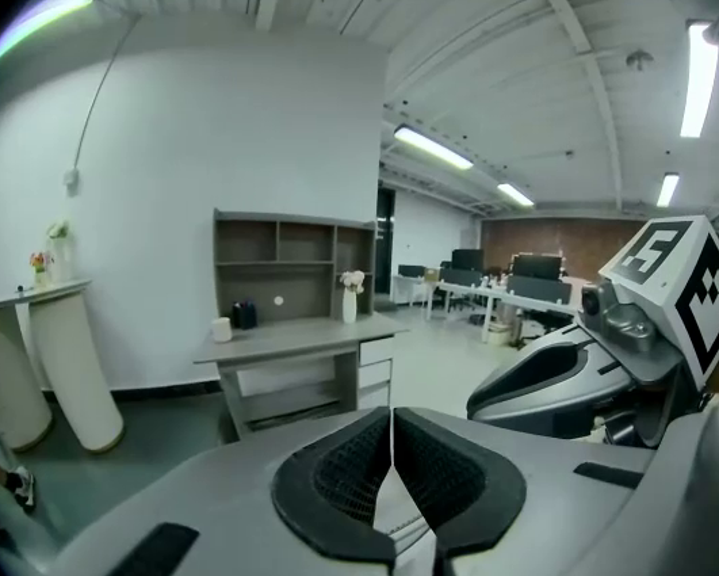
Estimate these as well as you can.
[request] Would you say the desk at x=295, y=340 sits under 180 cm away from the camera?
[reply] Yes
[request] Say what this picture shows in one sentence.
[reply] It shows a fisheye view past a grey and black gripper into an office with a shelved desk near a pale wall and more workstations behind.
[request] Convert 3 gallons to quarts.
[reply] 3 gallons is 12 quarts.
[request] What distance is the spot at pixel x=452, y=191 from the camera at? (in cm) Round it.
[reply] 419 cm
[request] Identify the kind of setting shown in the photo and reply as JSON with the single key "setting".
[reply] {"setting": "indoor office"}
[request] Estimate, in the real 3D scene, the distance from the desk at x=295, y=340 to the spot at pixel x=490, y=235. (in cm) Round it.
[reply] 577 cm
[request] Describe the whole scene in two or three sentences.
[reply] A wide-angle view shows a room with pale walls, a grey desk with a shelved hutch, and a vase of light flowers on top of it. White workstations with dark monitors stand in the background under bright ceiling lights. Grey and black gripper parts fill the foreground, and a box with black-and-white markers is on the right.
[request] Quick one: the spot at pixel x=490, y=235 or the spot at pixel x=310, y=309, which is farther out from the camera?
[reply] The spot at pixel x=490, y=235
